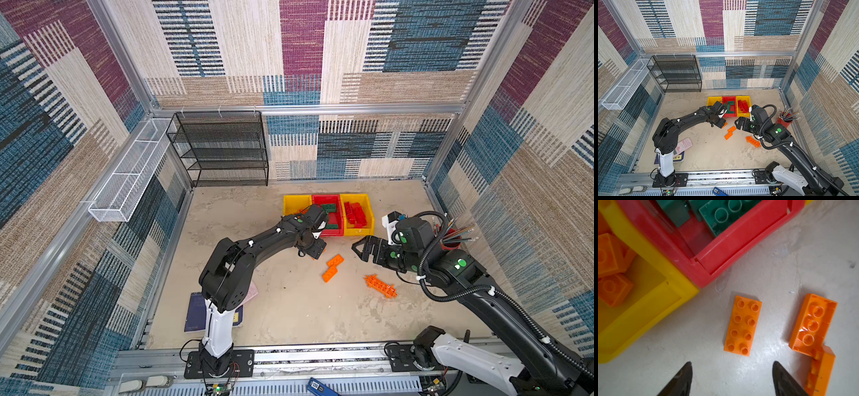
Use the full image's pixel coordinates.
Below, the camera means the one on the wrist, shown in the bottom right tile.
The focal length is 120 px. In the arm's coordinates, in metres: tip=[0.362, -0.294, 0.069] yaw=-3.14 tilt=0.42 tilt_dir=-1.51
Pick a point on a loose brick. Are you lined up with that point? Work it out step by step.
Loose brick: pixel (743, 325)
Spot straight below the gripper: (731, 345)
Offset right in the picture ≈ 0.014 m
Offset up in the picture ≈ 0.021 m
Picture right, in the arm's axes = (cos(yaw), sin(yaw)) = (cos(-3.14), sin(-3.14)) = (-1.000, -0.002)
Picture up, in the arm's axes = (-sin(yaw), cos(yaw)) = (0.002, -1.000)
Move = offset right · picture right + offset up · picture up = 0.014 · (-1.000, -0.002) + 0.021 · (0.002, -1.000) = (-0.014, -0.021) m
Goal = tip + move = (0.362, -0.294) + (-0.014, -0.021) = (0.348, -0.315) m
Distance to move = √((-0.014)² + (-0.021)²) = 0.025 m
Lined up (within 0.02 m)? 0.025 ≥ 0.02, so no
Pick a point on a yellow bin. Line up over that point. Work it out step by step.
Yellow bin: pixel (653, 253)
Spot straight below the gripper: (731, 345)
Offset right in the picture ≈ -0.049 m
Offset up in the picture ≈ 0.079 m
Picture right, in the arm's axes = (cos(yaw), sin(yaw)) = (cos(-3.14), sin(-3.14)) = (-1.000, -0.002)
Picture up, in the arm's axes = (-sin(yaw), cos(yaw)) = (0.002, -1.000)
Move = offset right · picture right + offset up · picture up = -0.049 · (-1.000, -0.002) + 0.079 · (0.002, -1.000) = (0.049, -0.079) m
Goal = tip + move = (0.362, -0.294) + (0.049, -0.079) = (0.411, -0.373) m
Distance to move = √(0.049² + (-0.079)²) = 0.093 m
Already lined up (within 0.02 m)? 0.093 ≥ 0.02, so no
